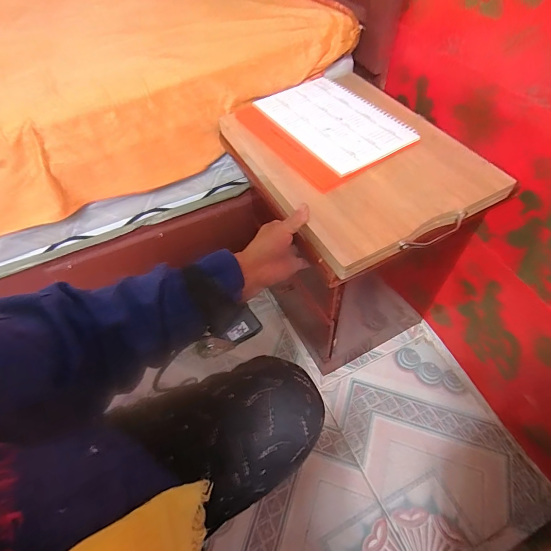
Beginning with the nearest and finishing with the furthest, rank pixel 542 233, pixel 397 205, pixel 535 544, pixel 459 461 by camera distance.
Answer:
pixel 397 205
pixel 542 233
pixel 535 544
pixel 459 461

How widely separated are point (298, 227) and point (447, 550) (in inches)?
27.93

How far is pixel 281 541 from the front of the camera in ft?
2.281

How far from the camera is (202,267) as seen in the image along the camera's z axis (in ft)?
1.317

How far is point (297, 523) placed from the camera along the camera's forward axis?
0.711m

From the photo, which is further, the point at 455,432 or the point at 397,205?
the point at 455,432

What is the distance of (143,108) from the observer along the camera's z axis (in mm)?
599

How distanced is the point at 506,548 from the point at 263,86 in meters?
0.993

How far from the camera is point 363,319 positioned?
0.963 metres

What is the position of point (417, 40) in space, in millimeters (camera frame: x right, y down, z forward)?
(254, -420, 621)

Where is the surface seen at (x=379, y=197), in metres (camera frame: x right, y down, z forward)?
(0.147, -0.111, 0.491)

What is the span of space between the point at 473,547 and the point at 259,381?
0.642m

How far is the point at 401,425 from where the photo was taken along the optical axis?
0.812 meters

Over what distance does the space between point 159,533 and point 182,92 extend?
62.8 centimetres

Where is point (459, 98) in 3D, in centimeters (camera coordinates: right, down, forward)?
(32.0, -30.7, 60.2)

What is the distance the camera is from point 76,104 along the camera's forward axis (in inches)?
22.51

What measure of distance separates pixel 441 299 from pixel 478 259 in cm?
17.2

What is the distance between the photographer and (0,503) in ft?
0.558

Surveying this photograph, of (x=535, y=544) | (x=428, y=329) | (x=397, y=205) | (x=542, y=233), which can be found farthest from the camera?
(x=428, y=329)

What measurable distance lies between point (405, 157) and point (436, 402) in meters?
0.594

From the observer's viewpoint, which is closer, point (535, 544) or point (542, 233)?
point (542, 233)

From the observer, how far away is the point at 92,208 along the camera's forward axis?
2.235ft

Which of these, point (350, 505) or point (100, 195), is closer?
point (100, 195)
